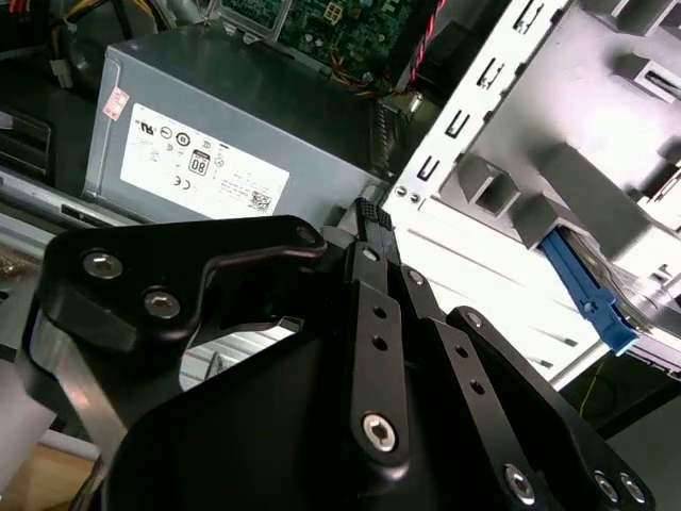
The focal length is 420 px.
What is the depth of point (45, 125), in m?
0.201
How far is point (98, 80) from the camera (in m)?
0.328
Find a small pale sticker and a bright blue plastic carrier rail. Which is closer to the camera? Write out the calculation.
Small pale sticker: at (115, 103), depth ≈ 19.1 cm
Bright blue plastic carrier rail: at (583, 287), depth ≈ 28.7 cm
Compare the depths: 19.1 < 28.7
Answer: small pale sticker
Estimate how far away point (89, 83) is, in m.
0.328
